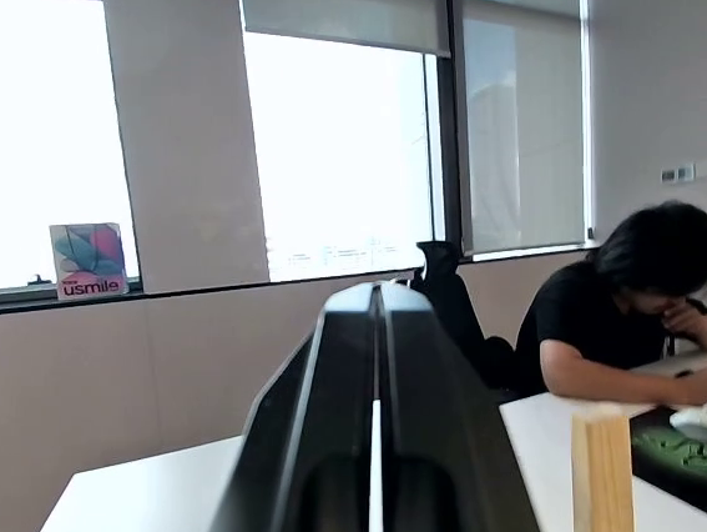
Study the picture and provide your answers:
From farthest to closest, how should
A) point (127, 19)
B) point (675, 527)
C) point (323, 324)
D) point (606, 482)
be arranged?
point (127, 19) → point (675, 527) → point (606, 482) → point (323, 324)

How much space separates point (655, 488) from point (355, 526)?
2.164 ft

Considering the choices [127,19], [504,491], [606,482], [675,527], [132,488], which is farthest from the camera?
[127,19]

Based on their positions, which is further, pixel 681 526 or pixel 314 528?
pixel 681 526

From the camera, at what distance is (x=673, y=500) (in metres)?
0.465

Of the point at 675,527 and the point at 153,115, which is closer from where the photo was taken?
the point at 675,527

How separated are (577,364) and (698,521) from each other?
1.328 ft

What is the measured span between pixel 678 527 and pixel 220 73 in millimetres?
1863

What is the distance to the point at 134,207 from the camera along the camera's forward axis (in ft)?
5.055

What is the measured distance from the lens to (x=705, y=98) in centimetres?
179.0

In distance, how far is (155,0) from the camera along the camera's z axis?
1523 mm

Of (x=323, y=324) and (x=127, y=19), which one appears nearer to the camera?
(x=323, y=324)

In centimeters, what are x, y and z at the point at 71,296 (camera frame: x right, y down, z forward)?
(-107.6, 11.9, 148.3)

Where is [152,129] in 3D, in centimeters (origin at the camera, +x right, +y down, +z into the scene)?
(-78.9, -53.5, 155.0)

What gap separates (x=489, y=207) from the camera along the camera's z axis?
230.2 centimetres

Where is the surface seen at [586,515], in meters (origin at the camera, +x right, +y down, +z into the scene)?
(0.199, 0.213, 0.307)

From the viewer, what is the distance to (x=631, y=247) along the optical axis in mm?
851

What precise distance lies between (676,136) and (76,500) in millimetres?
2693

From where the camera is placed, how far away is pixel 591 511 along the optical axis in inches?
11.85

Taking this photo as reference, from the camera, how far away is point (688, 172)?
188.3 centimetres

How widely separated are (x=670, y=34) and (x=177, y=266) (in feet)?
8.677

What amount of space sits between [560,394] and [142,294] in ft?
4.977

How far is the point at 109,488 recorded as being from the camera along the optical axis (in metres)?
0.591
